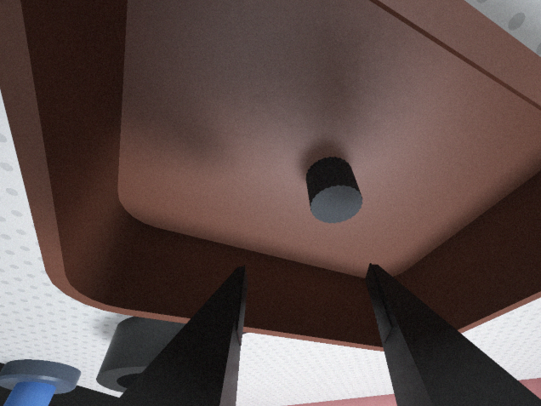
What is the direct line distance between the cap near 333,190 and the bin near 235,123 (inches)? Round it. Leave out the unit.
2
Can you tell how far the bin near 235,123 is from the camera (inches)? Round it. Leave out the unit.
5
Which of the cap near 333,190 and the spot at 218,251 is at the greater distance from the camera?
spot at 218,251
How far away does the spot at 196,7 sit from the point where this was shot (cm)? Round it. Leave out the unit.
10
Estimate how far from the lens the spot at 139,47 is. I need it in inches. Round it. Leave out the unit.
4
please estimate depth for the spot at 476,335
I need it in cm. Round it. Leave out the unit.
33
